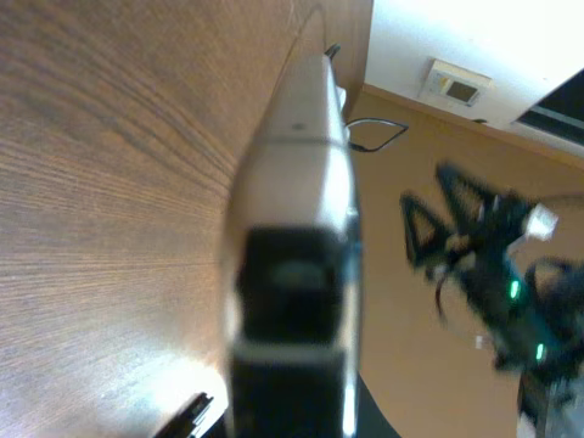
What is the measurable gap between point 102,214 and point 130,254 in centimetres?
5.0

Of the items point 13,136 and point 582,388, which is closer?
point 13,136

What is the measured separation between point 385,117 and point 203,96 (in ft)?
2.777

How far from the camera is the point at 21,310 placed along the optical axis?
7.30 inches

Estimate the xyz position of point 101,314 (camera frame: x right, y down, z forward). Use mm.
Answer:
(-119, 60, 253)

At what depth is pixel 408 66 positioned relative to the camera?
0.852 m

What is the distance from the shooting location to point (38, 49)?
14.2cm

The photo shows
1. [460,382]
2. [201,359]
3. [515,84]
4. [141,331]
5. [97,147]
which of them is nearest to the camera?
[97,147]

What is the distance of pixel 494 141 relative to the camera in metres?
0.977

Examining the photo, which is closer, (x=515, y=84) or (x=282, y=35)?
(x=282, y=35)

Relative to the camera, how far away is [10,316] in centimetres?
18.1

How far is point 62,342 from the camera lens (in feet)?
0.736

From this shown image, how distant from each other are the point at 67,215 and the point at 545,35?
723mm

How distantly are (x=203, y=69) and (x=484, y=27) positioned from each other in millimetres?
581

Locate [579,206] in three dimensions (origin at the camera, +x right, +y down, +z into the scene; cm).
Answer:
(70.4, -3.1, 92.2)

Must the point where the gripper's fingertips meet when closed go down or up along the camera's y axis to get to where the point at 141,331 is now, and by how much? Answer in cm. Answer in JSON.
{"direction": "down", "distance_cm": 5.6}

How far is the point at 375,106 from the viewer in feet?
3.410

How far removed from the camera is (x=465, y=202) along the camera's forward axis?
0.378m

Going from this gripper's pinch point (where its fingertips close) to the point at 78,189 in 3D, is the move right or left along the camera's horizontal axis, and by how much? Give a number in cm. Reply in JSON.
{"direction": "left", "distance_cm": 10.3}

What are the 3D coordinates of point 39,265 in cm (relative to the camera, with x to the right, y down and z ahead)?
(-11.5, 2.1, 18.5)

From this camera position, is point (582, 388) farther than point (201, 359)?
No

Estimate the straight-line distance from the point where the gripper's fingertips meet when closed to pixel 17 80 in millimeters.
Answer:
135

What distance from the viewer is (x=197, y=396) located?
607 mm

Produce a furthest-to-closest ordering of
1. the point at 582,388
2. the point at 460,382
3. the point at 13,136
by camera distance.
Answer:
the point at 460,382
the point at 582,388
the point at 13,136

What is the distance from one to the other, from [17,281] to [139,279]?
106 millimetres

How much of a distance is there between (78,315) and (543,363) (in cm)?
39.7

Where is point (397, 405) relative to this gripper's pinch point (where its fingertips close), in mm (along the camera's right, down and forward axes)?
(251, 418, 843)
